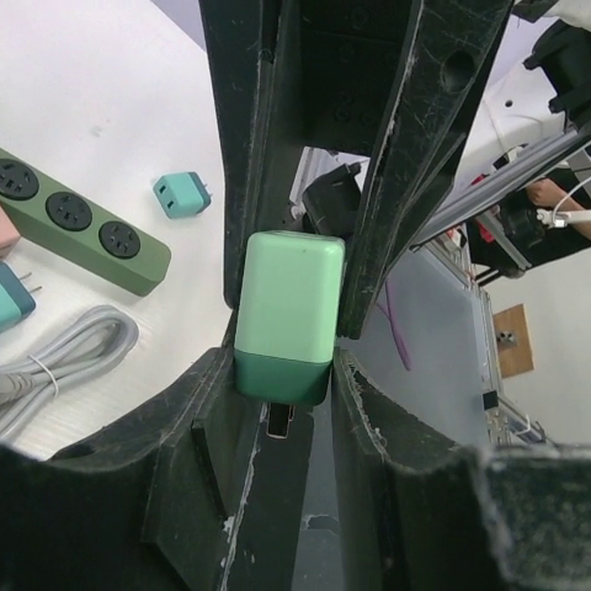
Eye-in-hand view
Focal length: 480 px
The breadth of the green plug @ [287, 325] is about 2.5 cm.
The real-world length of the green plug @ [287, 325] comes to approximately 4.6 cm.
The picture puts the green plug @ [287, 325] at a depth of 12.5 cm.
